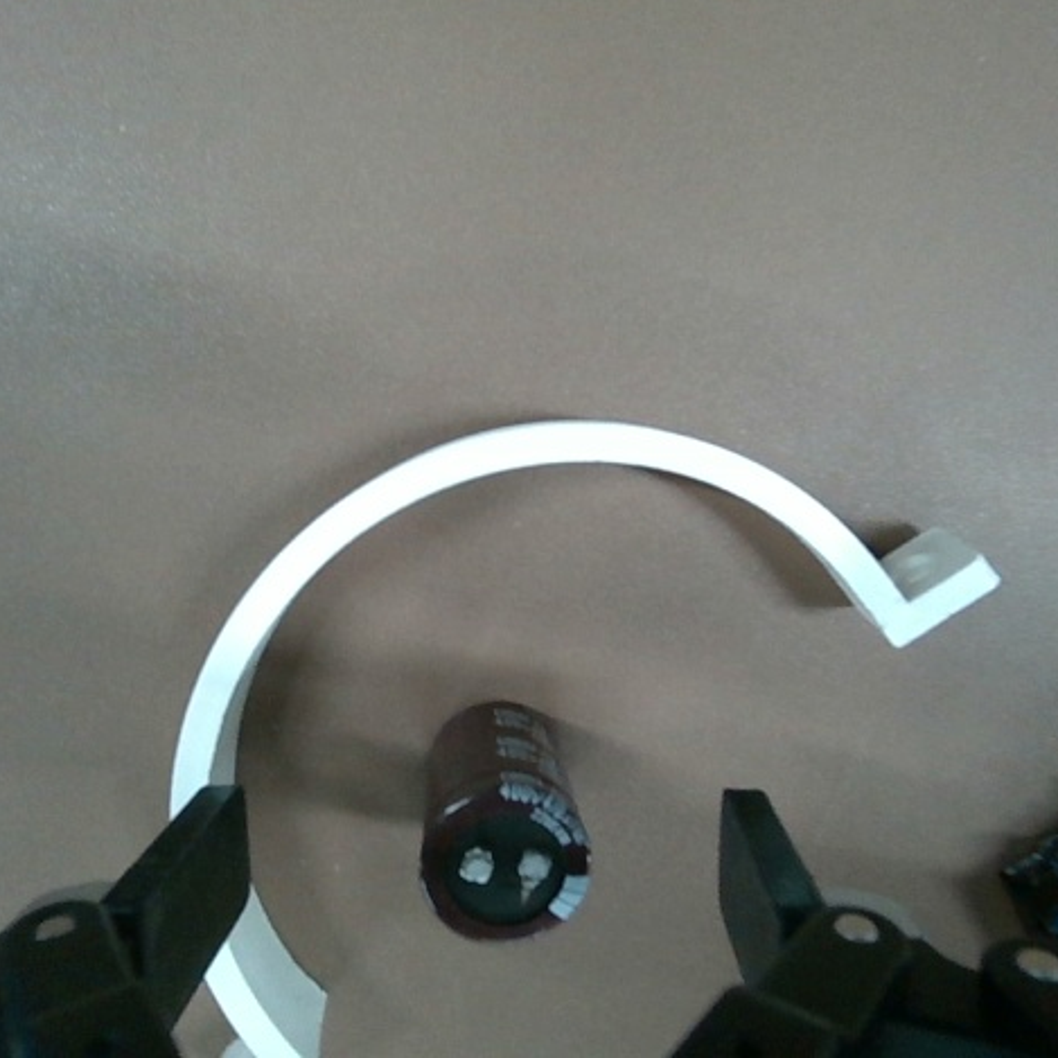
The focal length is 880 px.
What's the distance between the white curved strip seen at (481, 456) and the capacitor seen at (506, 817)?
64 mm
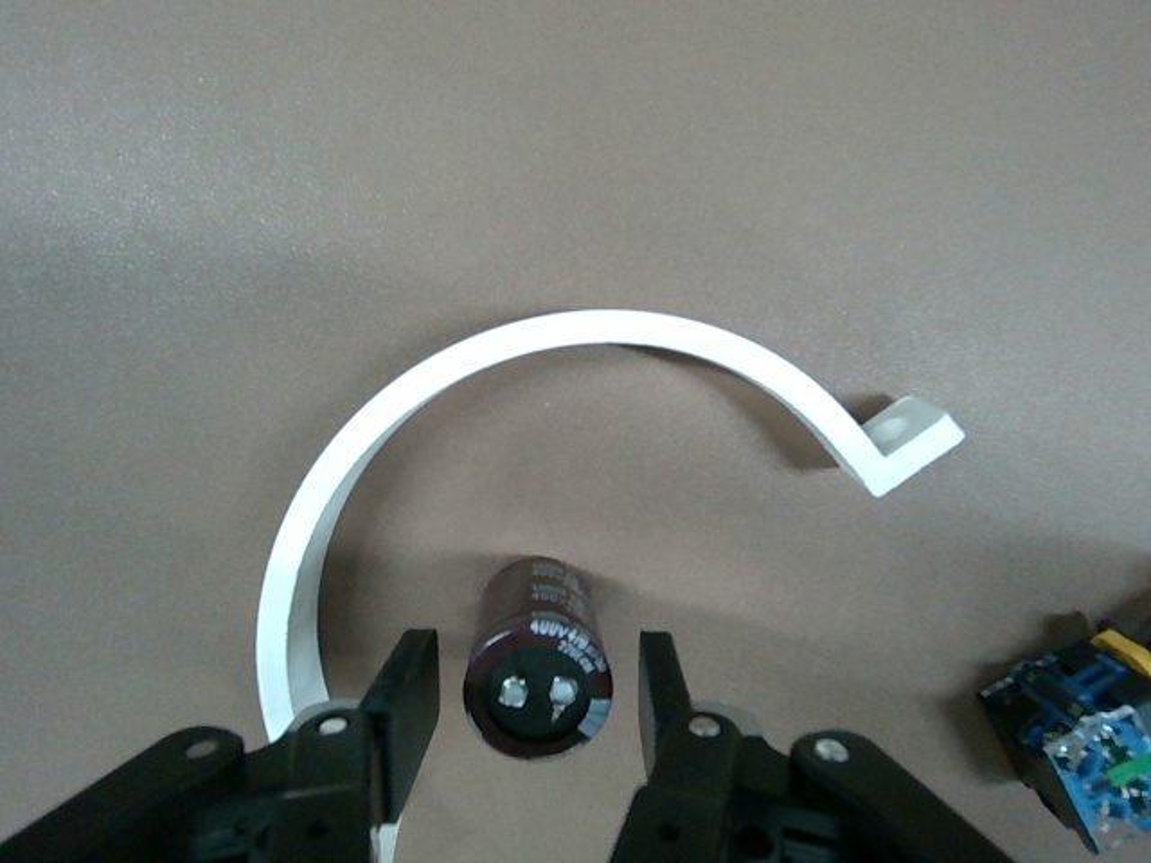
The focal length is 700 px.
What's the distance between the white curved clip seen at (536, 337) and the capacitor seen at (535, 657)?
66 mm
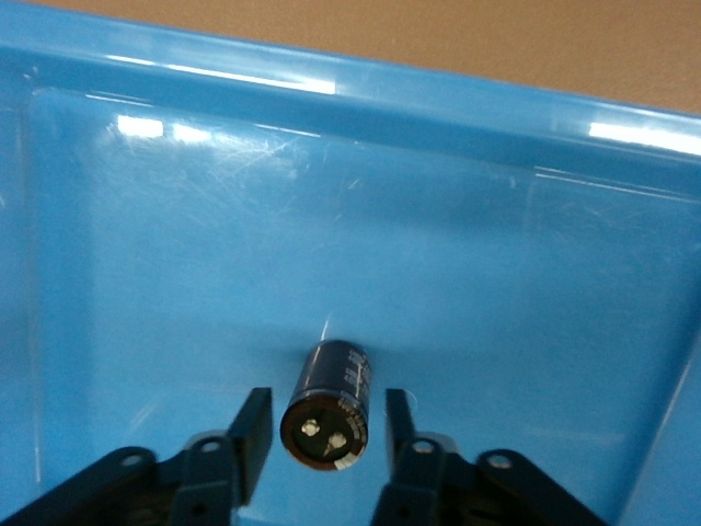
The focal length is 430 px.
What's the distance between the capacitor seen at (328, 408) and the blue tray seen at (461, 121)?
102 mm
